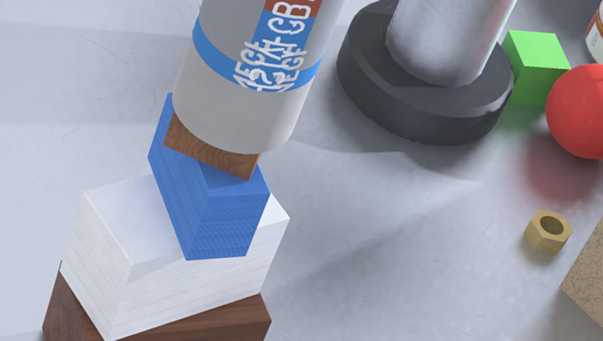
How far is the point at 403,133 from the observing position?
1093 mm

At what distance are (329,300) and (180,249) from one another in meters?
0.194

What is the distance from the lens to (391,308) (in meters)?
0.986

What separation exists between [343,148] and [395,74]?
0.062 meters

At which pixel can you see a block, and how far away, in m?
[533,65], 1.136 m

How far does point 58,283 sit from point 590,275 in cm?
34.5

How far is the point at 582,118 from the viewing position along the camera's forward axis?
1.100 meters

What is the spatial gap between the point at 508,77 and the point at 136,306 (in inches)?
15.76

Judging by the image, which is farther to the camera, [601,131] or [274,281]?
[601,131]

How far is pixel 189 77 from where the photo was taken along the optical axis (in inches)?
29.40

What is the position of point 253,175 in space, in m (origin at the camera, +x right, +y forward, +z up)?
(-0.023, 0.783, -0.002)

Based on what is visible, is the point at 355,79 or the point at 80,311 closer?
the point at 80,311

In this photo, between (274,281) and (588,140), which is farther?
(588,140)

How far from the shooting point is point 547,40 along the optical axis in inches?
45.72

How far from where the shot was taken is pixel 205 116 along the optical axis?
747 millimetres

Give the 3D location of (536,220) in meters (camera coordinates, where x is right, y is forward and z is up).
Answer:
(0.152, 1.060, -0.032)

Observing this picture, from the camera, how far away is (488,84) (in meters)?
1.110

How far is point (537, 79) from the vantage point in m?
1.146
